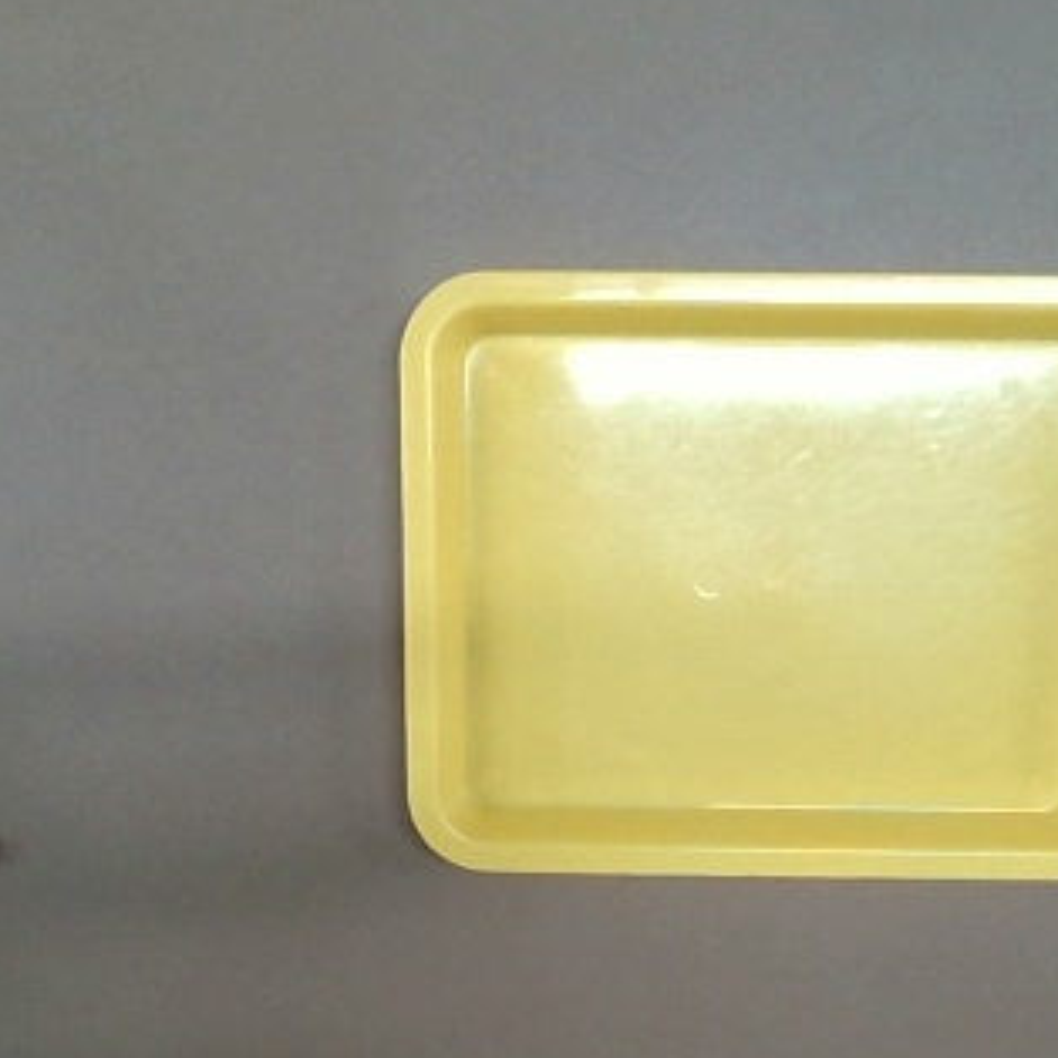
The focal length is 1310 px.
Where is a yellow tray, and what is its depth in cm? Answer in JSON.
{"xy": [780, 581], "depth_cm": 59.5}
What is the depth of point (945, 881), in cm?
62.1
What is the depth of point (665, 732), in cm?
61.2
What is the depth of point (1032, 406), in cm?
57.5
